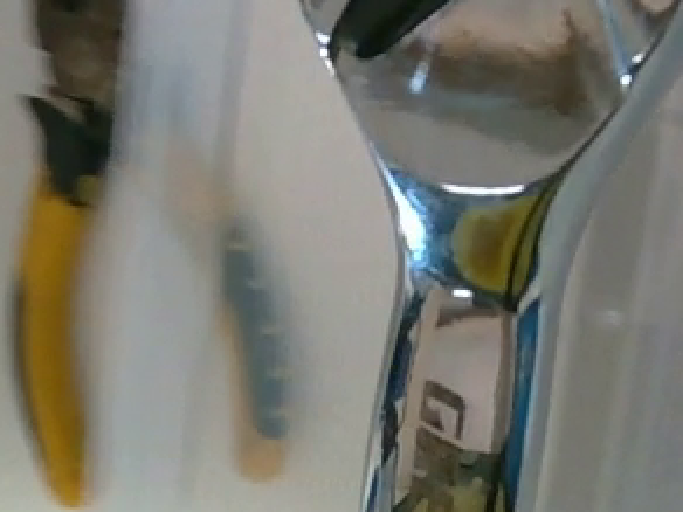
> Please identify which of the spot at column 223, row 295 and the chrome ratchet wrench at pixel column 466, row 80 is nearest the camera.
the chrome ratchet wrench at pixel column 466, row 80
> At what distance from the camera does the spot at column 438, row 496 appear?
6.9 cm
> Which has the lower depth value, the spot at column 337, row 12 or the spot at column 97, row 106?
the spot at column 337, row 12
